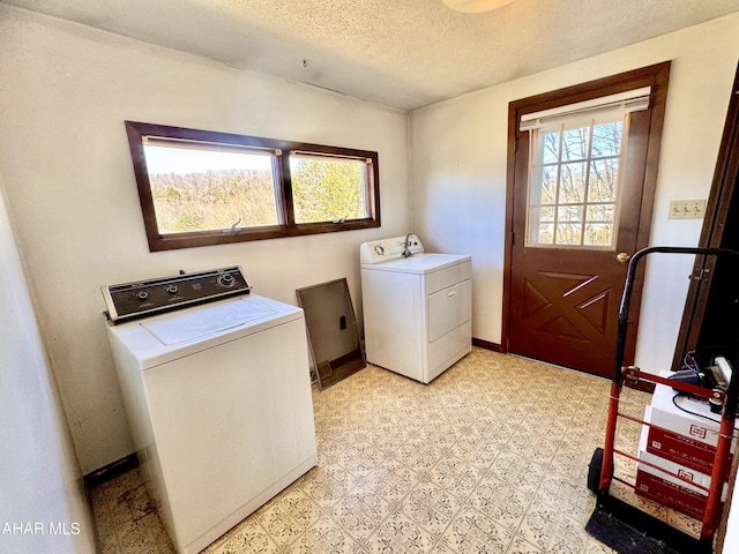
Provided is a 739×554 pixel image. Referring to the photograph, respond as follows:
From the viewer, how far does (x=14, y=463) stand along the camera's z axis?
1.89 ft

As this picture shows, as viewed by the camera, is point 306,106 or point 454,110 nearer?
point 306,106

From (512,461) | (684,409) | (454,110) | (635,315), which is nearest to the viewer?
(684,409)

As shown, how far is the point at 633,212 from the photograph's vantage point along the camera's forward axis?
2.13 m

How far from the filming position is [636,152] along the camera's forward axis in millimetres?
2070

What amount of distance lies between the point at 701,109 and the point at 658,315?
1262 millimetres

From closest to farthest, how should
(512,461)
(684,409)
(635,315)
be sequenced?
1. (684,409)
2. (512,461)
3. (635,315)

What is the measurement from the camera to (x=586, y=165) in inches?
89.2

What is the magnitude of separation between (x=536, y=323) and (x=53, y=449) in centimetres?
293

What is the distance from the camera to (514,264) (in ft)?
8.89

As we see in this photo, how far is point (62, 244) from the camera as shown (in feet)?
5.01

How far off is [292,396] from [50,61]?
1.88 metres

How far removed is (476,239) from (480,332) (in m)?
0.88

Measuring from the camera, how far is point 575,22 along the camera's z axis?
1705mm

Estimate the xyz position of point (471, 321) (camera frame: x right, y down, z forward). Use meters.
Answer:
(0.94, 0.41, 2.96)

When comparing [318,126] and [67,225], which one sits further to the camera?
[318,126]

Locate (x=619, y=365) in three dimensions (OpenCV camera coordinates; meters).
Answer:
(0.98, 0.35, 1.26)

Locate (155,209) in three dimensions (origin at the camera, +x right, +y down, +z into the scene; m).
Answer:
(-1.20, -0.38, 1.79)

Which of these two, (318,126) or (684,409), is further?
(318,126)

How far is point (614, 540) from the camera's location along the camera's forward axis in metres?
1.25

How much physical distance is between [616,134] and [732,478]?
1.96m

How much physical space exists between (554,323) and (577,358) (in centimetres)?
31

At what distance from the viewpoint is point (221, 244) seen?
2035mm
